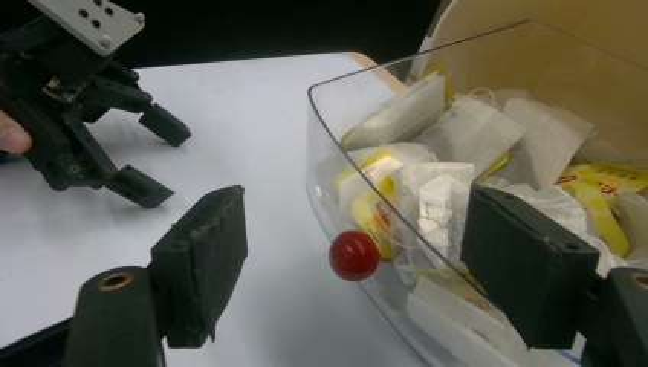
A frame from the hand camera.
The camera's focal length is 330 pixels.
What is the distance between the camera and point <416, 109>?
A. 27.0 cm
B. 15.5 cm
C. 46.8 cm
B
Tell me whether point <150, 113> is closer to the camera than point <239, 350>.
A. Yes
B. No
B
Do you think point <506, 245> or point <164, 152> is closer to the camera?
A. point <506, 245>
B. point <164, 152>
A
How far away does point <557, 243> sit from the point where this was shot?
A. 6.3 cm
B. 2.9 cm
A
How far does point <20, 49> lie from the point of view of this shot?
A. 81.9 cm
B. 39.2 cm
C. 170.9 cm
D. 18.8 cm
D
